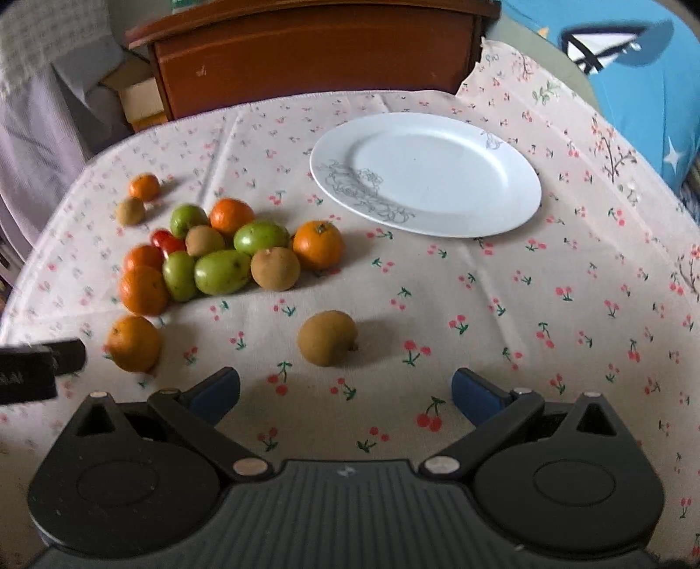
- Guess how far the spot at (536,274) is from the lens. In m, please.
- Approximately 0.197 m.
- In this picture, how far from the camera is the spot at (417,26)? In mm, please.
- Roughly 312 mm.
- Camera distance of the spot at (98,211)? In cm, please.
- The depth is 27.1 cm.
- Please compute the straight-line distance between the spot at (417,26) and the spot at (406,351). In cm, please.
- 41.1 cm or so.
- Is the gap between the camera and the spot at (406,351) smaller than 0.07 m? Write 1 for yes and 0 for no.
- 0
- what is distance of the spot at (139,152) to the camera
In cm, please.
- 34.2 cm or so.
